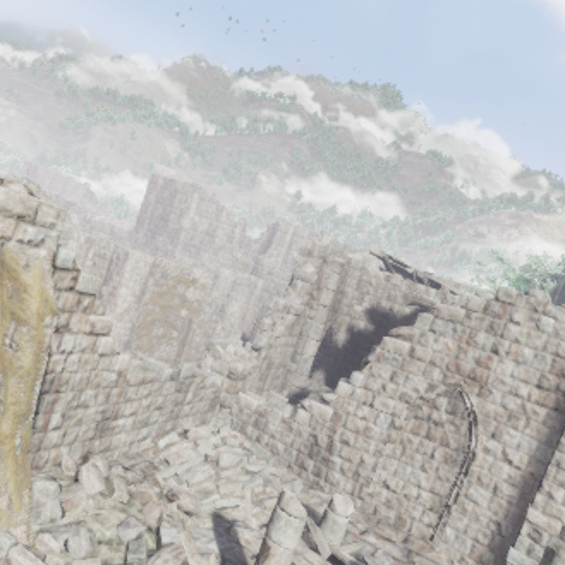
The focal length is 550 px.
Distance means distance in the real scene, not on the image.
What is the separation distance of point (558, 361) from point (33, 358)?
1205cm

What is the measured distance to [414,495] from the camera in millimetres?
15017

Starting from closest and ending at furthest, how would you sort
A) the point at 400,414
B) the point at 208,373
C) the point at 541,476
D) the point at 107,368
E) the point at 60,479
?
the point at 60,479, the point at 107,368, the point at 541,476, the point at 400,414, the point at 208,373

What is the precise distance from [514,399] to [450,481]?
270cm

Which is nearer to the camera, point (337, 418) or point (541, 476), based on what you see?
point (541, 476)

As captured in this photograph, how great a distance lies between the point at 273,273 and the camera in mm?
44726

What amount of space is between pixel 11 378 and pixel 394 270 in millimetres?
22918

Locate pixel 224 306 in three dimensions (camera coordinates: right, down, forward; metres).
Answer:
(-3.78, 1.55, 34.27)

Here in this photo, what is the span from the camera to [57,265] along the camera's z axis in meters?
9.51

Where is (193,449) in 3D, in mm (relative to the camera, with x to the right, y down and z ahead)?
(-2376, 4355, 14225)

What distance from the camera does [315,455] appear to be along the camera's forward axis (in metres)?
16.0

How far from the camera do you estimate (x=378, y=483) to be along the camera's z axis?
15.2m

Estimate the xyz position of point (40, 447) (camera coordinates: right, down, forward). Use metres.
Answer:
(-4.85, 3.30, 10.64)

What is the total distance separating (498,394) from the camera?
14464 millimetres

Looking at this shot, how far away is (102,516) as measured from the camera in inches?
383

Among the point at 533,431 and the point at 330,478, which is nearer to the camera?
the point at 533,431

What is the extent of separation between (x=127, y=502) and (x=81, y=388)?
2.50m

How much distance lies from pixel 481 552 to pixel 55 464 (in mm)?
10408

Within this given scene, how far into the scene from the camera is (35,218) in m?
8.60

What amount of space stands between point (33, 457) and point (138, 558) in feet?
10.4

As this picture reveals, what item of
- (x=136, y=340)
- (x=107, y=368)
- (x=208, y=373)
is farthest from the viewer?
(x=136, y=340)

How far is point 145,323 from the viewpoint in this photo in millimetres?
27074

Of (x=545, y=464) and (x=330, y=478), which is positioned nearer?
(x=545, y=464)
